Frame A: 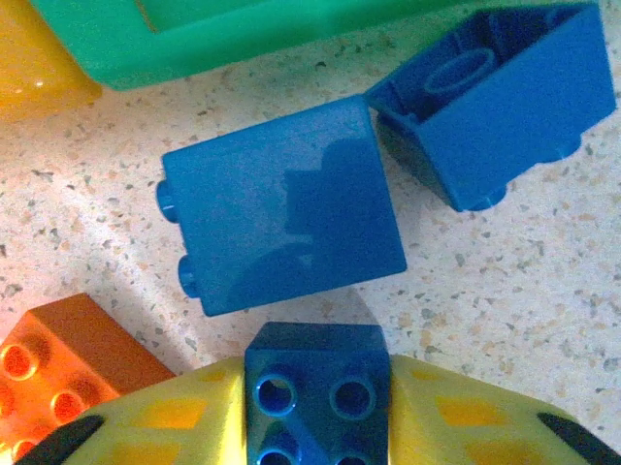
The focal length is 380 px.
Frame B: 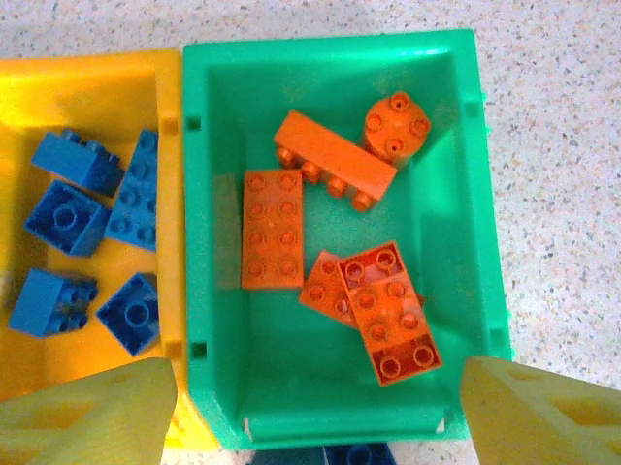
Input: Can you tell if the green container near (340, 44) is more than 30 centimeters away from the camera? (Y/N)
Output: N
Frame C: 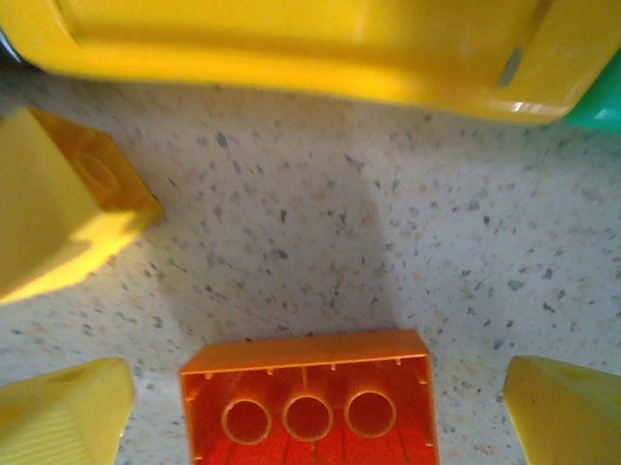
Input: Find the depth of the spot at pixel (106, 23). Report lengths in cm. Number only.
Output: 7.4
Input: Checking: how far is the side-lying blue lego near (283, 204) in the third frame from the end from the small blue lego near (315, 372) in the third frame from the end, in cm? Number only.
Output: 3.8
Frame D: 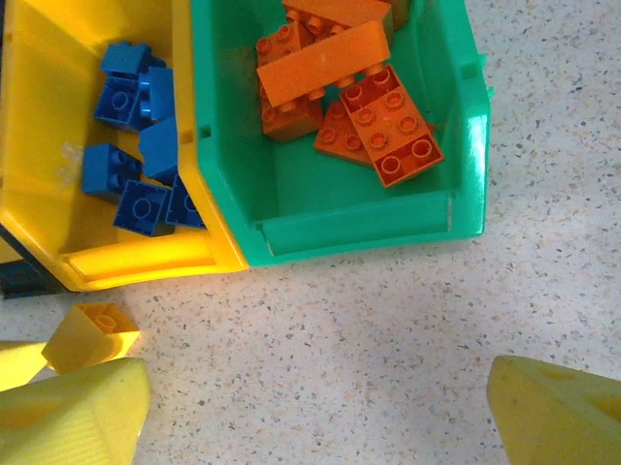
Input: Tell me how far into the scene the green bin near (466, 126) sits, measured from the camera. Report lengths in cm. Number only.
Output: 14.4
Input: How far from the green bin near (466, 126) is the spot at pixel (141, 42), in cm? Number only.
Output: 22.4
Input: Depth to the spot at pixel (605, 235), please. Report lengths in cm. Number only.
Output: 19.0
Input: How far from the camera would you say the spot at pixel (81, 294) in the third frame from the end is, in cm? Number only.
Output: 20.3
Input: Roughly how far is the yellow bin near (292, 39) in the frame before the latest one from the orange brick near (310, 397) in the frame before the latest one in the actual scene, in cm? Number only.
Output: 8.5
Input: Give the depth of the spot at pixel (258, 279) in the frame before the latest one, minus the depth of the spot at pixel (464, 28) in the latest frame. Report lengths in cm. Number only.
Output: -3.0
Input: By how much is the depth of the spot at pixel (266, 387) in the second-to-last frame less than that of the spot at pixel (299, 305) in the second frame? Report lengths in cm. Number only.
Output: 11.5
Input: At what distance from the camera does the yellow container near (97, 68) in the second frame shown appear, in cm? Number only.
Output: 15.6
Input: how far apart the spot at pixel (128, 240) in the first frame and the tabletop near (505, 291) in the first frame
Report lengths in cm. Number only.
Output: 10.0
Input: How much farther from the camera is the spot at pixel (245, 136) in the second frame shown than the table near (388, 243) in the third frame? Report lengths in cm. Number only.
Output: 11.2
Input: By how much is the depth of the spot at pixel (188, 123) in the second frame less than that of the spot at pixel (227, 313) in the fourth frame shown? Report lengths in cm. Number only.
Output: 8.6
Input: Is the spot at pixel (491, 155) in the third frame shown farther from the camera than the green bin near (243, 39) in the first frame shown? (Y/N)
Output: Y
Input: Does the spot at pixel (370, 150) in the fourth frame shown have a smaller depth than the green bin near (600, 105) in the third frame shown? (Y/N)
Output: N
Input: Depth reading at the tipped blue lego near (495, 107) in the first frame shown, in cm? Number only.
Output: 5.9
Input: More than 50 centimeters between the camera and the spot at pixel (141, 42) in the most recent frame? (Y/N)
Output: N
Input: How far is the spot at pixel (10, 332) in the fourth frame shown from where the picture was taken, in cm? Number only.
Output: 28.4
